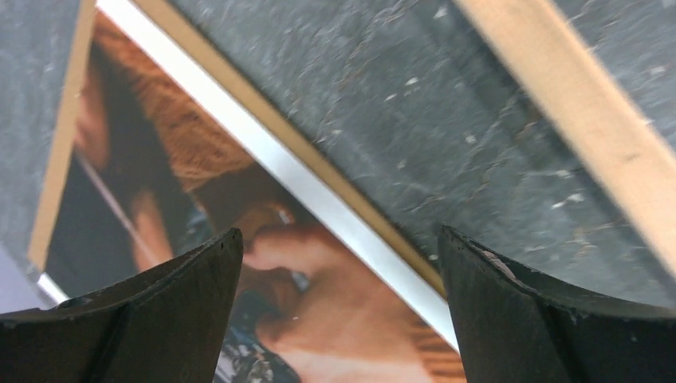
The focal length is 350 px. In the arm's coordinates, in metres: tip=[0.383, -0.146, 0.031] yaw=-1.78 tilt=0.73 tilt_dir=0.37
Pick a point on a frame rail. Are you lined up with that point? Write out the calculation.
Frame rail: pixel (574, 104)
Where the gripper would land if lowered vertically: (355, 221)
Offset right in the image ≈ 0.081 m
Offset up in the image ≈ 0.055 m
Image right, in the arm's axes = (cos(yaw), sin(yaw)) = (cos(-1.78), sin(-1.78)) = (-0.208, -0.978)
Image up, in the arm's axes = (-sin(yaw), cos(yaw)) = (0.978, -0.208)
Move = offset right · image right + offset up · image up = 0.081 · (-0.208, -0.978) + 0.055 · (0.978, -0.208) = (0.037, -0.091) m
Goal = tip + move = (0.383, -0.146) + (0.037, -0.091) = (0.420, -0.237) m
Length of the move = √(0.037² + (-0.091)²) = 0.098 m
Lined up (within 0.02 m)? 0.098 ≥ 0.02, so no
